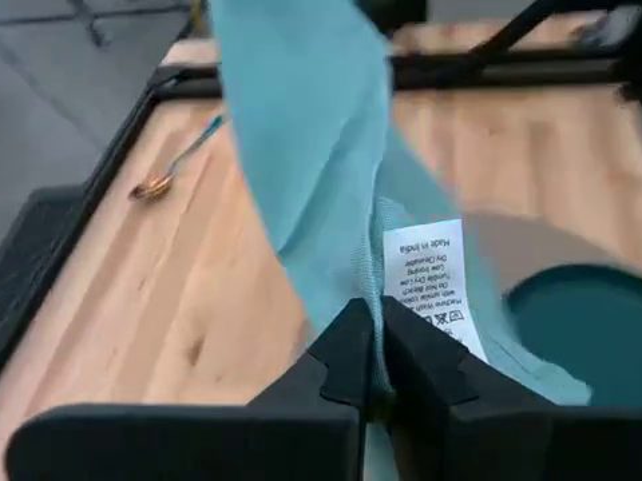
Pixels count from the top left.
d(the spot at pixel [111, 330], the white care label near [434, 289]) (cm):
48.0
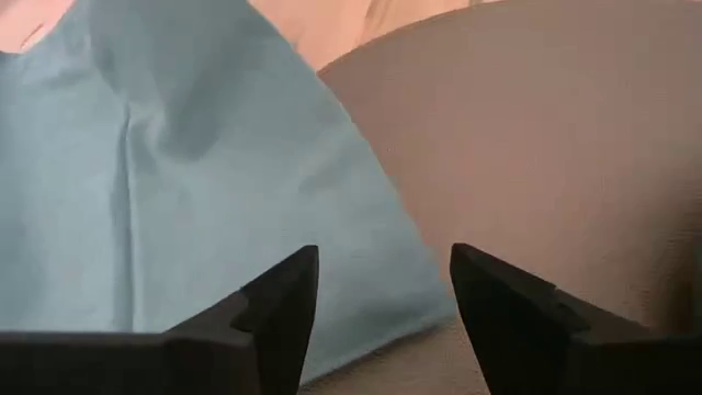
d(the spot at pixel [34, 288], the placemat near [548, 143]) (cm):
24.2
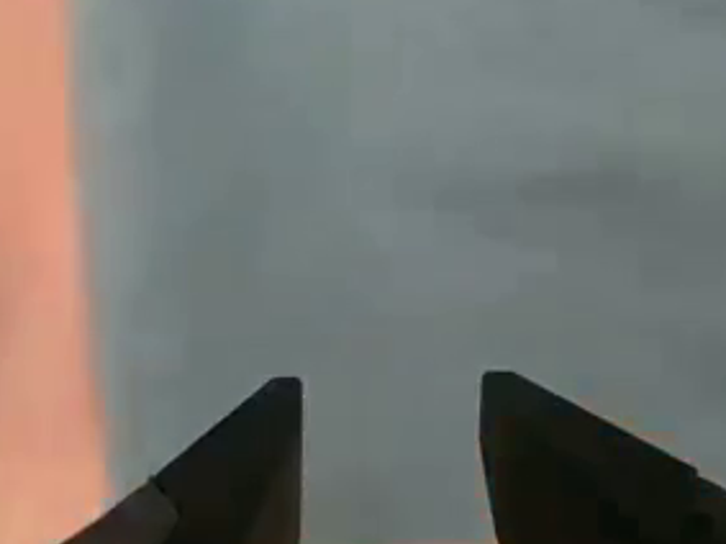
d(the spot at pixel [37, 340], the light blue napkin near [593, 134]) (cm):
12.7
